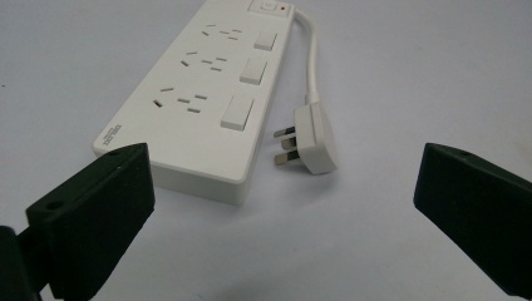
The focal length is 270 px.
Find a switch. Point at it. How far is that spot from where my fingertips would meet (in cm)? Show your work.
Where the fingertips would meet: at (290, 166), depth: about 11.2 cm
Switch: at (237, 112), depth: about 16.7 cm
Ahead = object depth - fingertip depth = 16.7 - 11.2 = 5.5 cm
Right of the fingertips: about -2.7 cm
Down from the fingertips: about -3.0 cm
Straight-line distance = sqrt(ahead^2 + right^2 + down^2) = sqrt(5.5^2 + (-2.7)^2 + (-3.0)^2) = 6.8 cm
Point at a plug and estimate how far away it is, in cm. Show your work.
Position in the image: (311, 146)
Edge pixels: (304, 106), (307, 166)
Size in the image = sqrt((307 - 304)^2 + (166 - 106)^2) = 60 px
Physical size: about 3.6 cm
Depth = focal length * physical size / size in the image = 270 * 3.6 / 60 = 16.2 cm
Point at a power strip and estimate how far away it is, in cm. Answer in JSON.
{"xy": [195, 109], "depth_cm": 16.8}
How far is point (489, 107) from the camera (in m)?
0.231
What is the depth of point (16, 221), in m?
0.139
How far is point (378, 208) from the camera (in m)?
0.163
